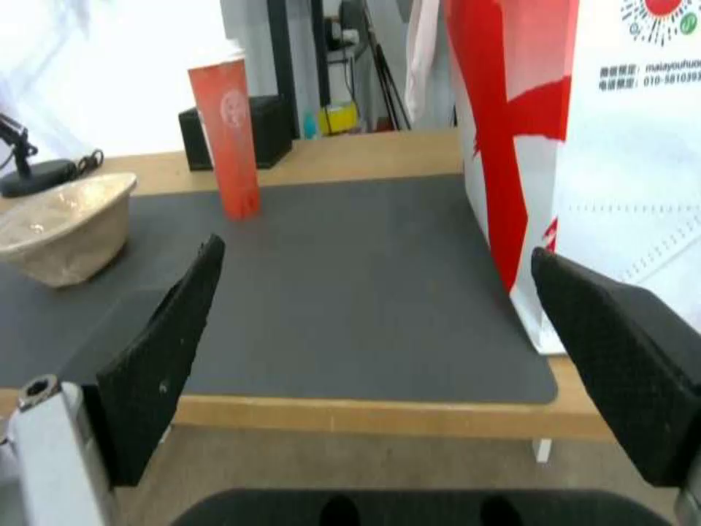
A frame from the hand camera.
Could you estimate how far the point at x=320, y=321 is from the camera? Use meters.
0.347 meters from the camera.
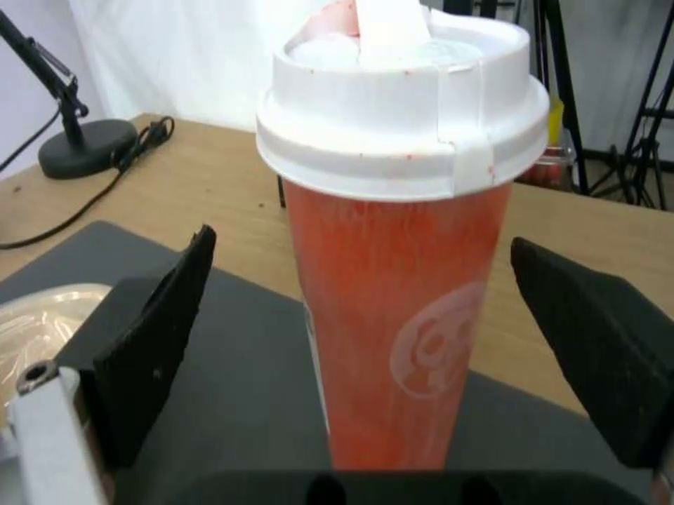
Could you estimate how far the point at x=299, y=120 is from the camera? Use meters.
0.085 meters from the camera.
